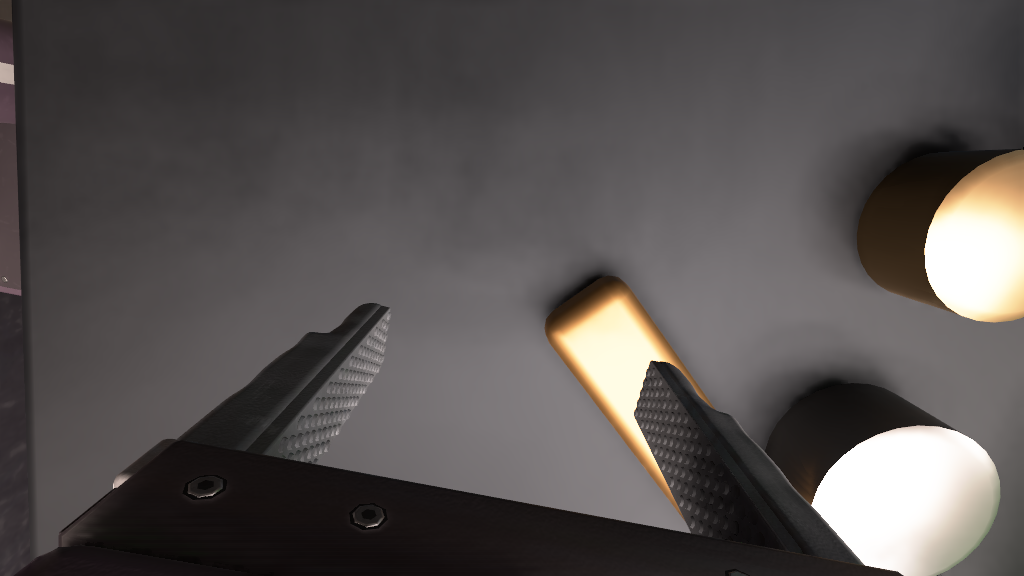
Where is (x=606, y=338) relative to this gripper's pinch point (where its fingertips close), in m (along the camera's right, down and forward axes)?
(0.046, -0.003, 0.059)

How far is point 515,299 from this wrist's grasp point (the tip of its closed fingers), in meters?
0.087

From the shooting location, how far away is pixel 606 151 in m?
0.249

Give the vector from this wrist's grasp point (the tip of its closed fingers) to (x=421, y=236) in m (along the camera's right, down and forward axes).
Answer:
(-0.050, -0.056, 0.077)

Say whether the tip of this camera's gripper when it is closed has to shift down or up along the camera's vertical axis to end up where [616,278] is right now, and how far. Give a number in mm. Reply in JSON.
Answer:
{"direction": "up", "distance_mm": 33}

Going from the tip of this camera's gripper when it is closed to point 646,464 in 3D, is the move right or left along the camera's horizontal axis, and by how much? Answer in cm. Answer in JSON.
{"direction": "right", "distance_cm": 7.1}

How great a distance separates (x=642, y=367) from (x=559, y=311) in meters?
0.050

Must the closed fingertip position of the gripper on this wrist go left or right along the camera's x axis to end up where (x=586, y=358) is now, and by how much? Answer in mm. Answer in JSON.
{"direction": "right", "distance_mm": 36}

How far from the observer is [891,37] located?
0.773 ft

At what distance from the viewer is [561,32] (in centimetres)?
23.6

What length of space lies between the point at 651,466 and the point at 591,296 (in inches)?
3.90

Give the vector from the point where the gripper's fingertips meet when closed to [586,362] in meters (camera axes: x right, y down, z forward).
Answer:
(0.036, 0.009, 0.062)

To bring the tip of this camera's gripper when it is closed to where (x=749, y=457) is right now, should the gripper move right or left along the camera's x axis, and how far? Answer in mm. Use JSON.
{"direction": "right", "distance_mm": 58}

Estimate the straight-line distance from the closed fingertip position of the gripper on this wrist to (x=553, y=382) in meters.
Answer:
0.102

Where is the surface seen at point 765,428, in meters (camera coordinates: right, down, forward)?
(0.148, 0.082, 0.286)

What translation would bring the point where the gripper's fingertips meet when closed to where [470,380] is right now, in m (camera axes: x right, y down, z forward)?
(-0.025, 0.025, 0.096)

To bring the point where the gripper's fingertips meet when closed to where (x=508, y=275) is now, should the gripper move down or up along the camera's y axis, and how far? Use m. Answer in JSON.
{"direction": "up", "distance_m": 0.035}

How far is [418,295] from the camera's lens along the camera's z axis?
268 millimetres

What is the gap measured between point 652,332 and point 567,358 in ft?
0.145

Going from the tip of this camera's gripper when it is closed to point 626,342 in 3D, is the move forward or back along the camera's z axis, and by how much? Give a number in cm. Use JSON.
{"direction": "forward", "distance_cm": 6.0}
